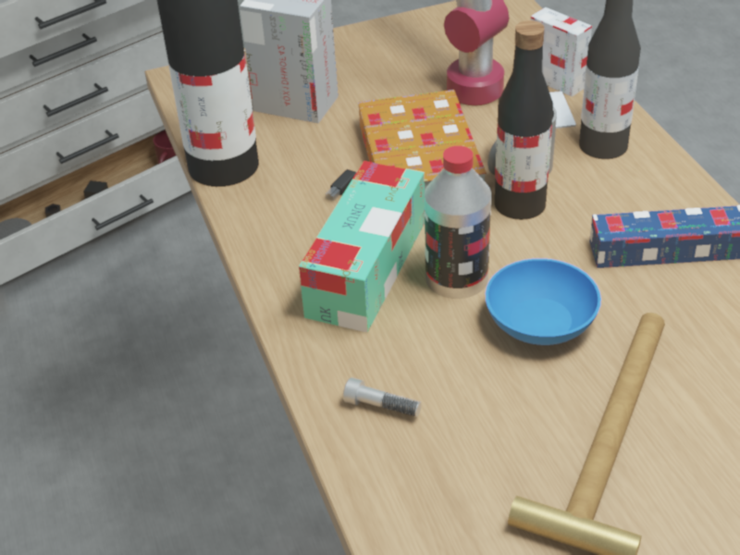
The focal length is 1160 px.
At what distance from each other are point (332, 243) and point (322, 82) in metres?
0.35

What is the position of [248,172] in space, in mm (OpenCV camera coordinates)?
(-147, -127, 1404)

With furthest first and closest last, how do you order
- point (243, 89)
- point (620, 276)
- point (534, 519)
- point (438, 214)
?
point (243, 89) → point (620, 276) → point (438, 214) → point (534, 519)

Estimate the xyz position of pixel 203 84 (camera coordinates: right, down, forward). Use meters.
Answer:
(-0.187, -0.217, 1.302)

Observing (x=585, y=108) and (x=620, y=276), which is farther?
(x=585, y=108)

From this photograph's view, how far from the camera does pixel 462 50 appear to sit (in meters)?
1.46

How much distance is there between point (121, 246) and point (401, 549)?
1.55 m

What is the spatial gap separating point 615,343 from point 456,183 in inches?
9.04

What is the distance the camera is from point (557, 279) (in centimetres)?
122.2

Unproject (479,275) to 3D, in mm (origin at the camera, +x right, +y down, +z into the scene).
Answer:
(116, -2, 1222)

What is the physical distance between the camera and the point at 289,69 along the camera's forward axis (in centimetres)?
145.0

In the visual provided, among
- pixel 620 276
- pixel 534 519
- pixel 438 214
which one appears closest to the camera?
pixel 534 519

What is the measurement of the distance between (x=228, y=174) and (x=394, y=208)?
0.832ft

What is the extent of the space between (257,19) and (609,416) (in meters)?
0.67

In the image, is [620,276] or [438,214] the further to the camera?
[620,276]

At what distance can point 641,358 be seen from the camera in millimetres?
1124

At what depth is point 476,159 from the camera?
4.458ft

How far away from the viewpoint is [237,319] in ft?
7.37

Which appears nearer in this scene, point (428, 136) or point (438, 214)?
point (438, 214)

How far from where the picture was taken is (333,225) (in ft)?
4.00

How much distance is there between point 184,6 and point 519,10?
0.61 m

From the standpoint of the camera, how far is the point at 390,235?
1.21m

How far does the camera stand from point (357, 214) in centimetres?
123.0
